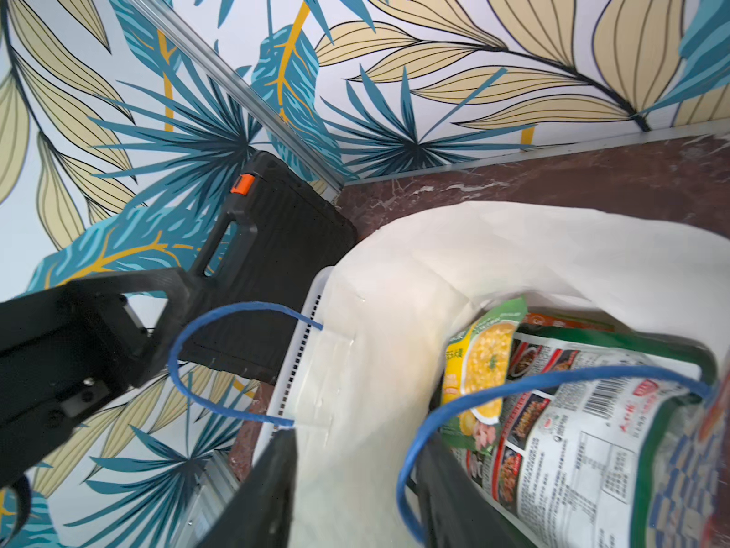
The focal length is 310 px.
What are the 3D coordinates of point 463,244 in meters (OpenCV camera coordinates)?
(0.080, -0.023, 0.256)

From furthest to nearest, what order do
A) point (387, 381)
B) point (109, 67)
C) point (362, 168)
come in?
1. point (362, 168)
2. point (109, 67)
3. point (387, 381)

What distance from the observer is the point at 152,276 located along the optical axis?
5.93 inches

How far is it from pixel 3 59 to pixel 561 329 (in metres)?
0.84

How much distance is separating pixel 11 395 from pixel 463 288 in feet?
1.12

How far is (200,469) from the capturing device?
71.9cm

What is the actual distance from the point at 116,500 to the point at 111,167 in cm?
61.1

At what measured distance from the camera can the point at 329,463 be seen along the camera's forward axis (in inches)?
10.51

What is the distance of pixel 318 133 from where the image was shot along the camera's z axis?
755 millimetres

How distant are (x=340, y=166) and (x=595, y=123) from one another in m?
0.56

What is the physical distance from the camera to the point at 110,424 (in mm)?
584

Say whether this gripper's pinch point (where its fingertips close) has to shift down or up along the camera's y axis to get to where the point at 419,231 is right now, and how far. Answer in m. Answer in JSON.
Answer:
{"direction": "up", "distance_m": 0.082}

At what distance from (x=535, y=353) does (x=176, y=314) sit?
0.31 meters

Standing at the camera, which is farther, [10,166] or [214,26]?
[214,26]

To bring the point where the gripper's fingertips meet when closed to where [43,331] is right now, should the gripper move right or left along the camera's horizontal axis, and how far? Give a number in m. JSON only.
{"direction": "left", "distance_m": 0.158}

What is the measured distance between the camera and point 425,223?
0.25 meters

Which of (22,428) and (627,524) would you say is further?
(627,524)

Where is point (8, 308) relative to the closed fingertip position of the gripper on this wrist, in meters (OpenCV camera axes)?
(-0.165, -0.034, 0.042)

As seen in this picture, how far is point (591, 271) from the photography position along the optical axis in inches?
7.86

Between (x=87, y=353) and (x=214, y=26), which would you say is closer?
(x=87, y=353)

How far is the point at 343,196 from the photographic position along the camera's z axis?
85.1 cm

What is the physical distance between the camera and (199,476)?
718mm

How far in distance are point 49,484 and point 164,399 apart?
0.20 meters

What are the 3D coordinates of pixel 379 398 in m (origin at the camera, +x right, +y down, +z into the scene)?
(0.014, 0.118, 0.315)

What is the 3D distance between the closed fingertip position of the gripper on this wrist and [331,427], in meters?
0.20

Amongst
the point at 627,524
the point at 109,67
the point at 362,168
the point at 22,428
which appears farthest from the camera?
the point at 362,168

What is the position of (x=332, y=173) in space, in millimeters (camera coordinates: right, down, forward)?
(-94, -269, 875)
